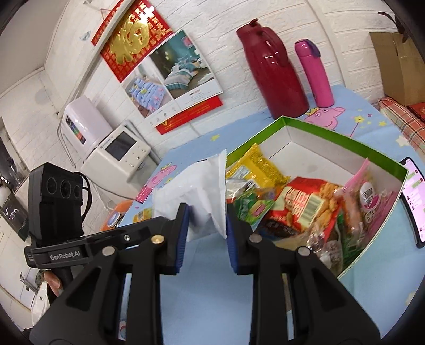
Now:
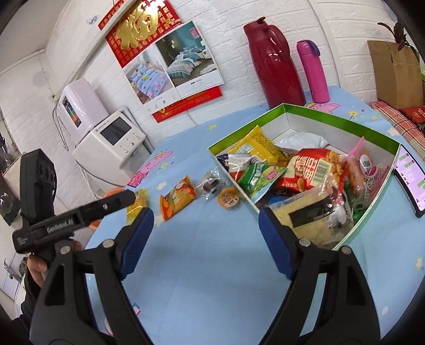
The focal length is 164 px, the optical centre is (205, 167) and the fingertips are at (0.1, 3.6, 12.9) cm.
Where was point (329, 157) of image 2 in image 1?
[323, 190]
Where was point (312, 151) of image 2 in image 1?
[306, 182]
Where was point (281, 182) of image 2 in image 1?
[269, 215]
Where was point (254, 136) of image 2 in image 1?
[251, 156]
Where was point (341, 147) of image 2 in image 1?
[345, 166]
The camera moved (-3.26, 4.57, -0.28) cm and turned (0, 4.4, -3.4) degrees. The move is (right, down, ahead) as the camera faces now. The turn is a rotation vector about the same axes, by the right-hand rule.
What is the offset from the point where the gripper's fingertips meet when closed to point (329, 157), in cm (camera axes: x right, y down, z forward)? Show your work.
Match in image 1: (323, 190)
Lens distortion: too large to triangulate
Depth by eye ~ 15.4 cm
Right of the camera ~ 14.9 cm
Down from the camera ~ -1.2 cm
From the fingertips = (right, down, depth) - fingertips = (14.9, -1.2, 15.4) - (0.1, 3.6, 12.9) = (14.8, -4.8, 2.5) cm
Between the fingers? no
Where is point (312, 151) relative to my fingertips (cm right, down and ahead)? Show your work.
Match in image 1: (306, 182)
Lens distortion: too large to triangulate
Depth by eye ~ 17.3 cm
Right of the camera ~ 13.5 cm
Down from the camera ~ -2.0 cm
From the fingertips = (right, down, depth) - fingertips = (13.5, -2.0, 17.3) - (0.1, 3.6, 12.9) = (13.4, -5.6, 4.4) cm
Between the fingers? no
